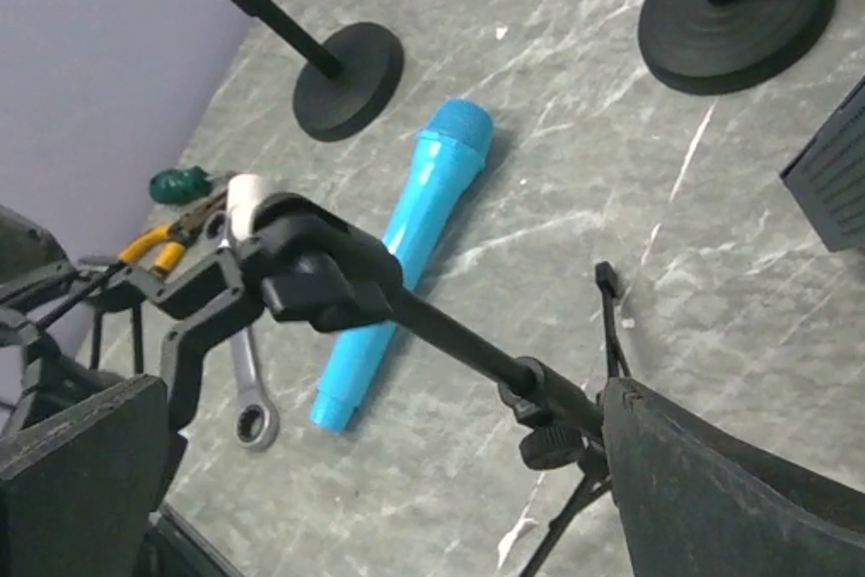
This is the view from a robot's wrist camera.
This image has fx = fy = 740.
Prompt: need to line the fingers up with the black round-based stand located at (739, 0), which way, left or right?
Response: Right

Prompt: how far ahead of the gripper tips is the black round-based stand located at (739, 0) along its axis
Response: 12.7 inches

